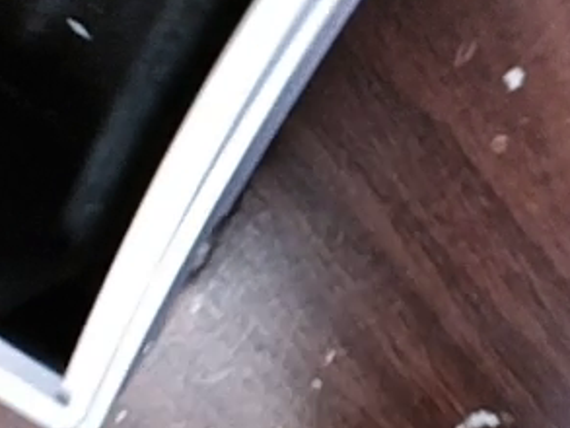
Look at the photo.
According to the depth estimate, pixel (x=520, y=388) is 3.4 inches from the camera.
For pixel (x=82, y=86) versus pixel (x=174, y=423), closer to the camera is pixel (x=82, y=86).
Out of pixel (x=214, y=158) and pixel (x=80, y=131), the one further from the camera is pixel (x=80, y=131).
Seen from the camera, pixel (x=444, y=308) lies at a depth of 3.3 inches.
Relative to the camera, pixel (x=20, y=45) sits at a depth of 3.0 inches.
